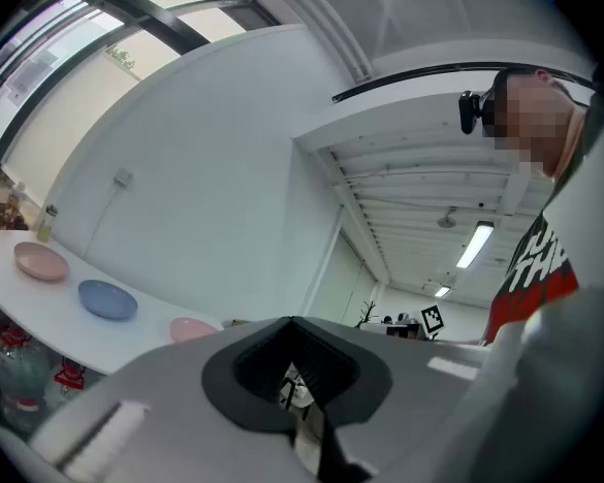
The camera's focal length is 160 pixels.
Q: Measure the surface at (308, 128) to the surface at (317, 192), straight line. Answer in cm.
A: 67.8 cm
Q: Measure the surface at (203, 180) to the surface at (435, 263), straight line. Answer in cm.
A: 410.3 cm
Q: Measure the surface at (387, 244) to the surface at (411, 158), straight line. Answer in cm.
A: 205.9 cm
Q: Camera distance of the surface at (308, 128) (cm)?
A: 126.4 cm
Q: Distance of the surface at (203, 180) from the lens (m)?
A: 0.847 m
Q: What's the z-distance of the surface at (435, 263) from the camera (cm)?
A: 280.8 cm
